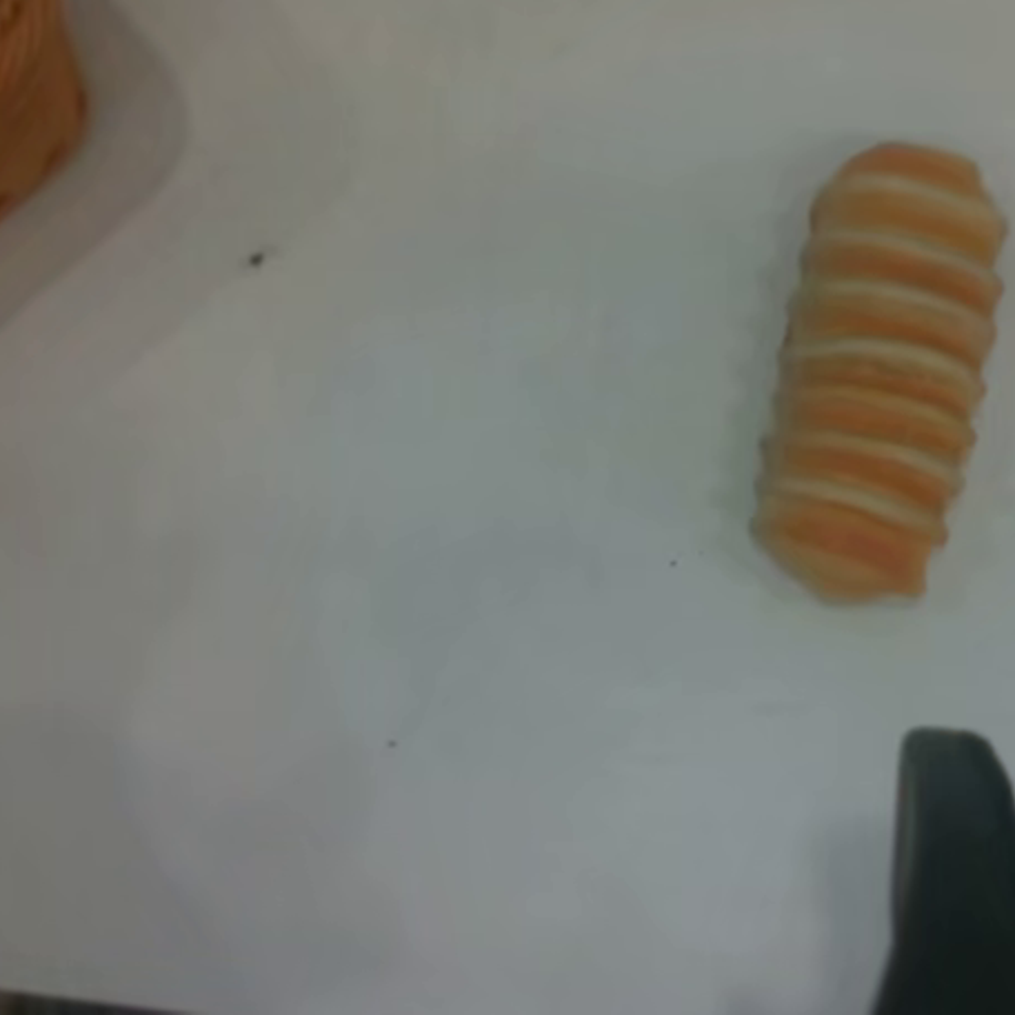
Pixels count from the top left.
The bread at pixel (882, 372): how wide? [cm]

Close to 6 cm.

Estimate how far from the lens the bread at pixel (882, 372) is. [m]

Roughly 0.40 m.

